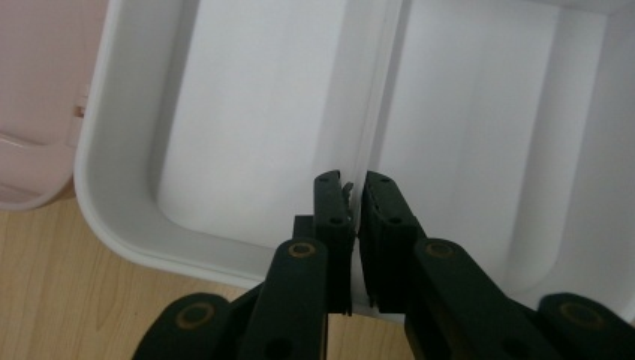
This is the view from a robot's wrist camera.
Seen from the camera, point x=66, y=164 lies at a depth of 12.2 centimeters.
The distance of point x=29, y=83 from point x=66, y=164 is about 5.0 centimeters.
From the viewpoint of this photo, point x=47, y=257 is 23.0 centimeters away.
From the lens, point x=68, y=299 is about 22.9 centimeters away.
